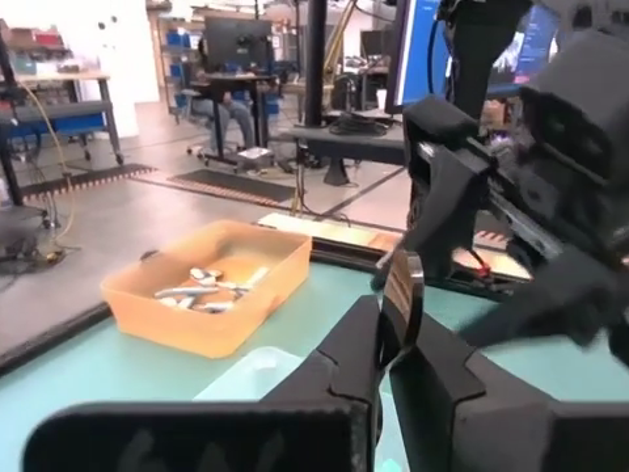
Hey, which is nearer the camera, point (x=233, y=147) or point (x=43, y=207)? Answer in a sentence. The nearer to the camera, of point (x=233, y=147) and point (x=43, y=207), is point (x=43, y=207).
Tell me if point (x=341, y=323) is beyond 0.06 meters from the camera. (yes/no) yes
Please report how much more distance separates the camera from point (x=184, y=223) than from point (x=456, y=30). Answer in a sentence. Point (x=184, y=223) sits deeper in the scene than point (x=456, y=30), by 2.8 meters.
